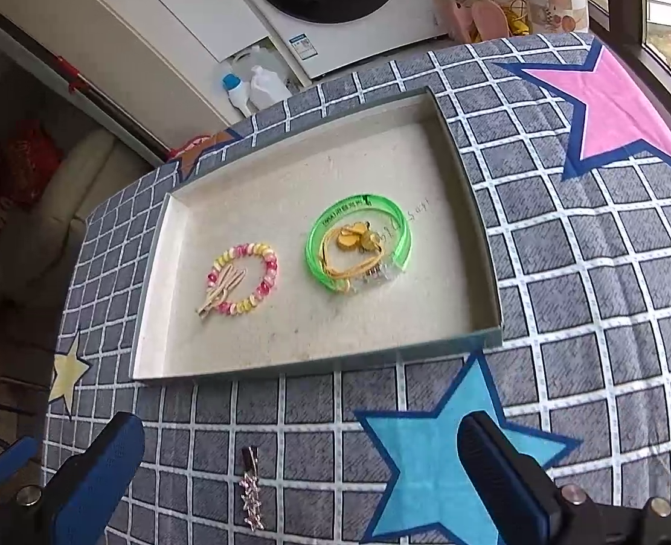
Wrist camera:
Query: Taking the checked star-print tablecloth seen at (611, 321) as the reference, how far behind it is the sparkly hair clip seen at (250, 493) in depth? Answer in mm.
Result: about 39 mm
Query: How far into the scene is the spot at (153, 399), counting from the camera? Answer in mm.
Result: about 301 mm
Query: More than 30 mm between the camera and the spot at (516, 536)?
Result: yes
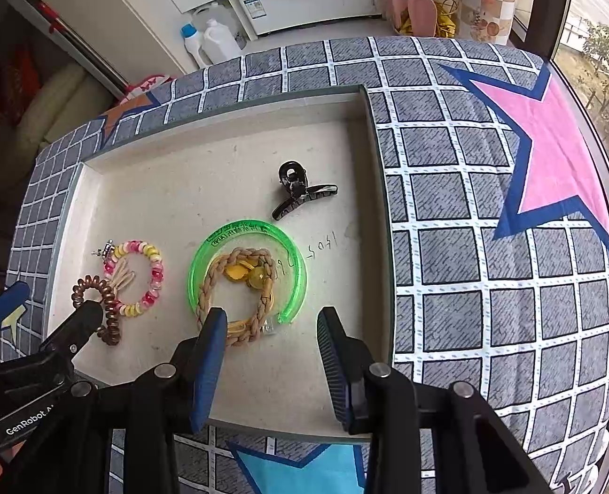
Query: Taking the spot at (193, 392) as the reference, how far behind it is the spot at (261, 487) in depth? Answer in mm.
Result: about 73 mm
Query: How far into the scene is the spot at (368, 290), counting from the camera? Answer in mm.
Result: about 164 mm
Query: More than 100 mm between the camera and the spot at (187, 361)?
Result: no
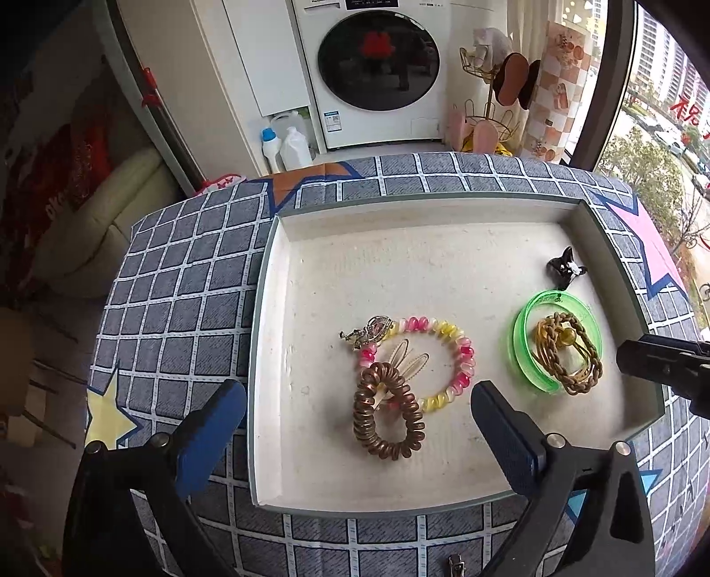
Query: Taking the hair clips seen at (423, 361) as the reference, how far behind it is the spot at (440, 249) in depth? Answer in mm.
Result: about 41 mm
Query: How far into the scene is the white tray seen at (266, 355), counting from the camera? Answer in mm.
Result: about 169 mm
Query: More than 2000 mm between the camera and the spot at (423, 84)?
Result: no
